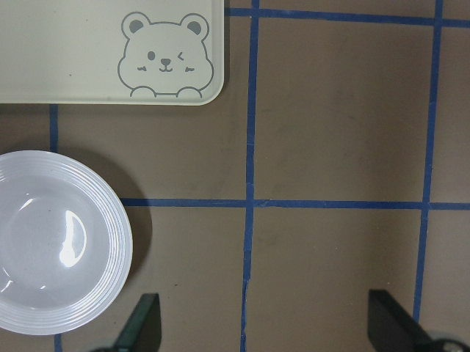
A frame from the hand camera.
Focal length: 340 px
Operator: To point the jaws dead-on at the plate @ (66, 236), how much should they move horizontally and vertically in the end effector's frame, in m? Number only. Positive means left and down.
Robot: [0.226, 0.048]
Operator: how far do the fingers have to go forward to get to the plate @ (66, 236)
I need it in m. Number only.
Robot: 0.263
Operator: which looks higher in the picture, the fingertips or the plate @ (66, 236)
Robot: the plate @ (66, 236)
